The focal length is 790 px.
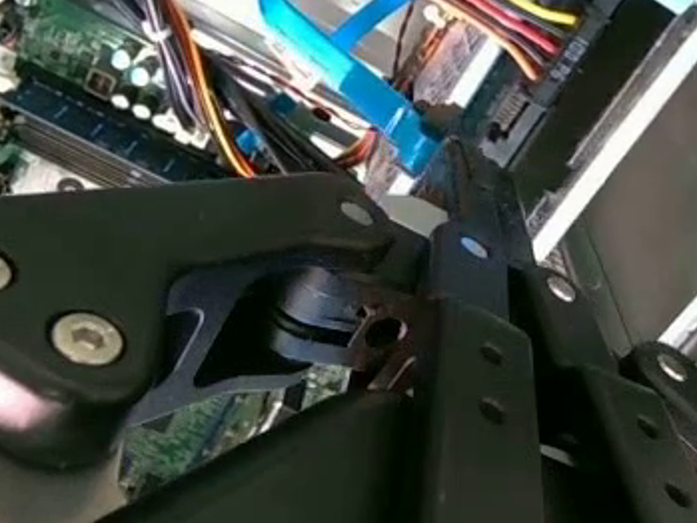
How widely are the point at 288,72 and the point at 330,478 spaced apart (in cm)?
23.5

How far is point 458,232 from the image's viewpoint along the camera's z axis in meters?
0.128

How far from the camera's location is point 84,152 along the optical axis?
1.069 ft

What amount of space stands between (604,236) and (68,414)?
0.892ft

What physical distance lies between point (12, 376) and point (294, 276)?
47 mm

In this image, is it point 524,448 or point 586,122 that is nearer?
point 524,448

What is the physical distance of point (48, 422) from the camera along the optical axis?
0.236 feet

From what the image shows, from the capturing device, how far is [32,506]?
7.2 cm

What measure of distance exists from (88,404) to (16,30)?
0.296m

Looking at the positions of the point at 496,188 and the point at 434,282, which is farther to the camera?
the point at 496,188

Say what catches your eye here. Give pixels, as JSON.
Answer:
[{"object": "blue cable", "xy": [342, 36]}]

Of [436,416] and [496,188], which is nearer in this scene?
[436,416]

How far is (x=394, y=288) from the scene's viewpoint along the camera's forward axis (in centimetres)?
11.7

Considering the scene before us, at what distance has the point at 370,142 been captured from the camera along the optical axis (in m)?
0.278

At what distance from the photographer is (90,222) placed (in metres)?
0.091

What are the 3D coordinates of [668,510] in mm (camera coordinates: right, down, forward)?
(33, 26, 80)

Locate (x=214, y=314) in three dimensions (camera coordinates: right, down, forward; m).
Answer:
(-0.017, 0.007, 0.103)

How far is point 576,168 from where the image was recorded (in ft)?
0.642
